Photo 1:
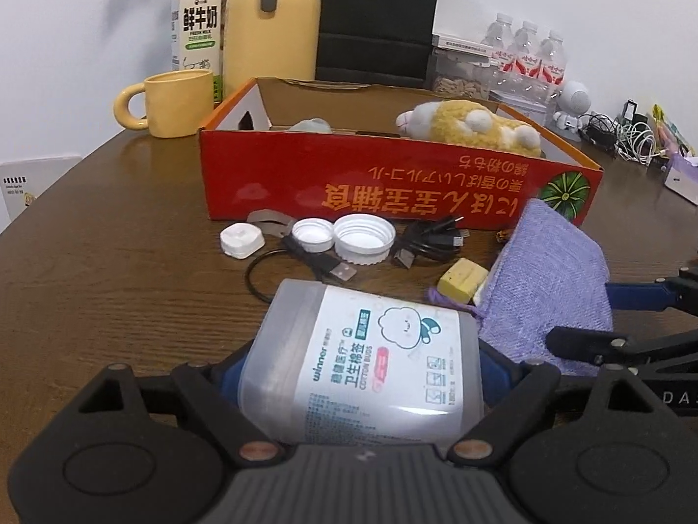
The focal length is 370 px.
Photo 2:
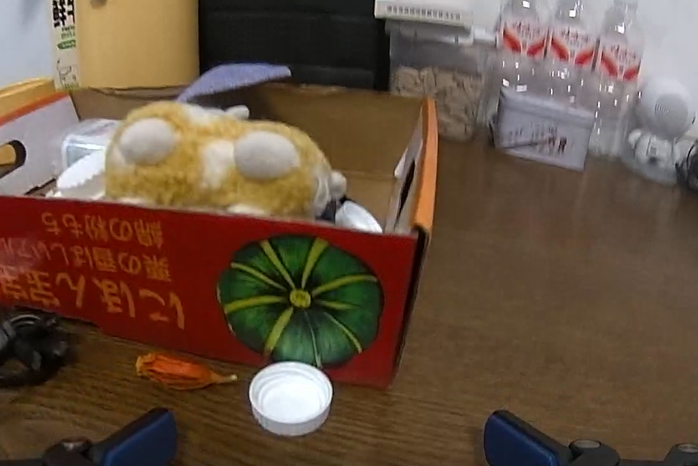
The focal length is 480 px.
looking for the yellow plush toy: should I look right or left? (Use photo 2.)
left
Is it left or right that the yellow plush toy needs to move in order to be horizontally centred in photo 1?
left
